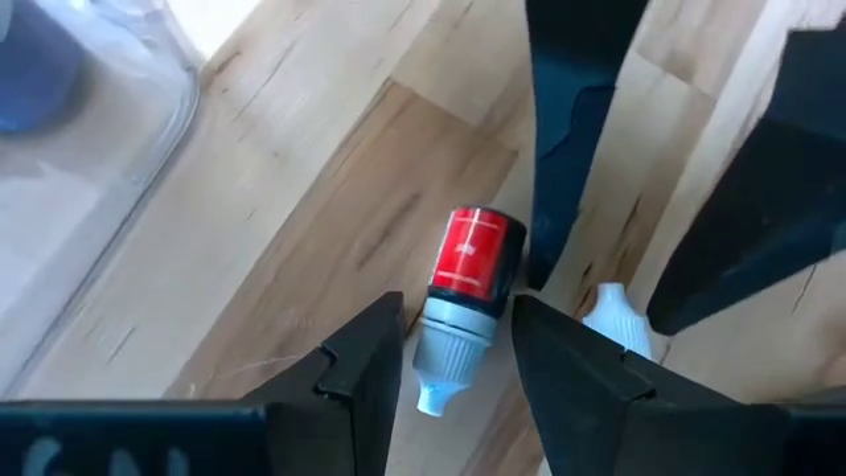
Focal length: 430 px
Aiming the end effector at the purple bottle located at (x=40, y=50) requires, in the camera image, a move up.
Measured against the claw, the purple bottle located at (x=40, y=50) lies left.
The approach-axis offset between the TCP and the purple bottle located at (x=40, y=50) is 0.033 metres.
